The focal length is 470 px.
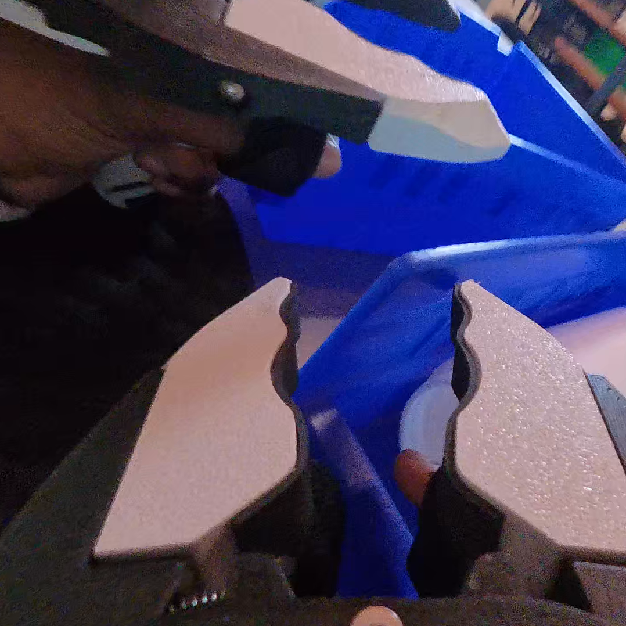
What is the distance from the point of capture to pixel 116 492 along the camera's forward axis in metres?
0.073

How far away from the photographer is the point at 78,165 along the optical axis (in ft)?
0.478

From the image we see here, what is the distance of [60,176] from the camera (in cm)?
15.3

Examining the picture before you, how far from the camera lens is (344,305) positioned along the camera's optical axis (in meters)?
0.251

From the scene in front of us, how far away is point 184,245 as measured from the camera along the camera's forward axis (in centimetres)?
20.3

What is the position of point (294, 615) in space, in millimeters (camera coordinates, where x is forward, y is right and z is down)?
(52, -2, 33)

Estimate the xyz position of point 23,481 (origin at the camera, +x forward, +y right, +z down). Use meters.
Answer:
(0.130, -0.072, 0.043)

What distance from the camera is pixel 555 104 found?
386 mm

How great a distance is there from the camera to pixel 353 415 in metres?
0.178

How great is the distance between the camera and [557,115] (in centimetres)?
38.4

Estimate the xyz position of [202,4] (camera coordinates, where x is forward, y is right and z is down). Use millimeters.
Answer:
(109, -23, -69)

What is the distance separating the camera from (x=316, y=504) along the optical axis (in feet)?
0.445
